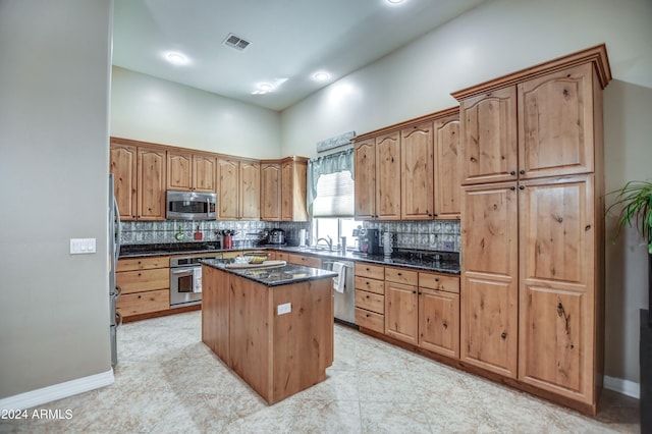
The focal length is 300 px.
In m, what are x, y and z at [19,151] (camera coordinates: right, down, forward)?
(-2.30, -0.49, 2.25)

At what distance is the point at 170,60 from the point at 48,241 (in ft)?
10.3

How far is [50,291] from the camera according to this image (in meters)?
2.34

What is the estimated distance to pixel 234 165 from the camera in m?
5.37

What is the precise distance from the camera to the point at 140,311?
4.05 metres

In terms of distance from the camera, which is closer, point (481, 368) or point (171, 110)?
point (481, 368)

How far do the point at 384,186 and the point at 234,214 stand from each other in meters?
2.86

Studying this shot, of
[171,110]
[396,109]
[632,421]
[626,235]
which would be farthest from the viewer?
[171,110]

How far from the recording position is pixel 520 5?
2.91 metres

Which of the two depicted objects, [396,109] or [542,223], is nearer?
[542,223]

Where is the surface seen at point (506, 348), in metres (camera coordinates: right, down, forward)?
(1.45, 1.06, 2.41)

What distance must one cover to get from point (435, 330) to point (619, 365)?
1.38 meters

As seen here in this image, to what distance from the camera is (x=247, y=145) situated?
5855 mm

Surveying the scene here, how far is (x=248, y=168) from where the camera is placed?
218 inches

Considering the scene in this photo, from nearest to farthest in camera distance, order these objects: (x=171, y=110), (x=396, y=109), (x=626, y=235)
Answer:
(x=626, y=235) → (x=396, y=109) → (x=171, y=110)

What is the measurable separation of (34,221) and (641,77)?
15.8 ft

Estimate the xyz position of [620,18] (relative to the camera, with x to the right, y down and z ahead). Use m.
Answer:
(2.38, -1.60, 2.42)

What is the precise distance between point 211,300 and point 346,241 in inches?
88.8

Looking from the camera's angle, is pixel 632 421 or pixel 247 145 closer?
pixel 632 421

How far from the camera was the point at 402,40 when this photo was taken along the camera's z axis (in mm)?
3822

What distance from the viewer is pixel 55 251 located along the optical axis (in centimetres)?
237

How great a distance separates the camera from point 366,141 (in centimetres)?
404

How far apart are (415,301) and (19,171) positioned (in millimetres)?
3511
